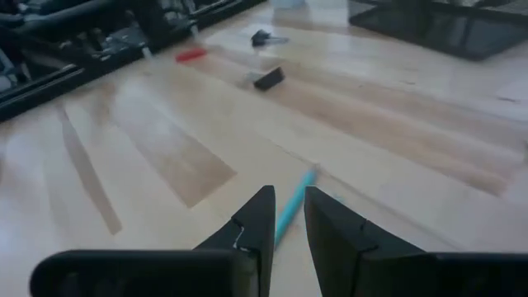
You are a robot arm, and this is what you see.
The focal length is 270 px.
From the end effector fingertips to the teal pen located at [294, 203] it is 7.5 cm.
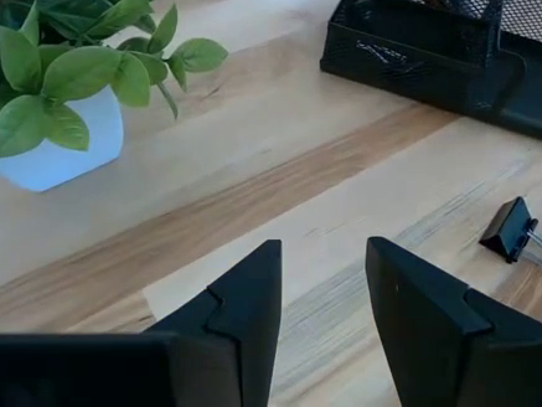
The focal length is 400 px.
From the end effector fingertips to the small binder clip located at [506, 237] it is 15.3 cm.
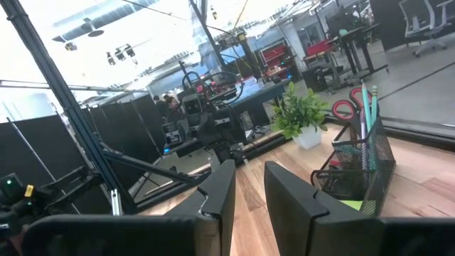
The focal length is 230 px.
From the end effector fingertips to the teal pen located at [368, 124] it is 35.7 cm.
